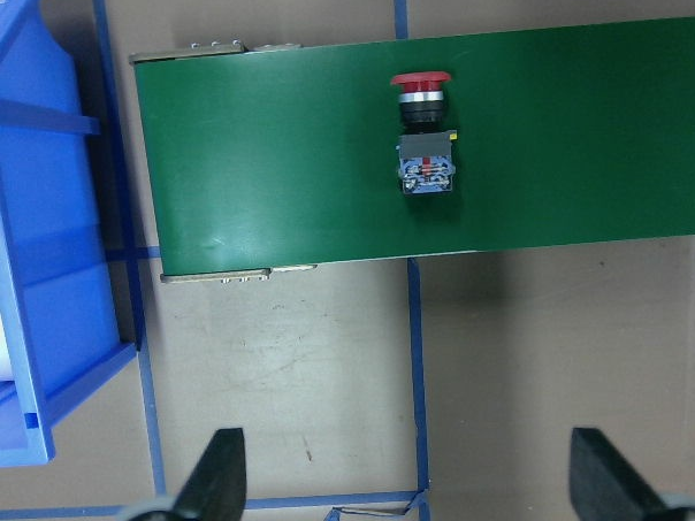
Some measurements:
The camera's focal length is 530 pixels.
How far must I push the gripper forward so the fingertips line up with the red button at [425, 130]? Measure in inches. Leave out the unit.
9
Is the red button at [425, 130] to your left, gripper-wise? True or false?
False
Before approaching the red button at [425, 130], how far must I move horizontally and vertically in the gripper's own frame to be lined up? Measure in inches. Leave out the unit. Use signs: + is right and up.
[1, 4]
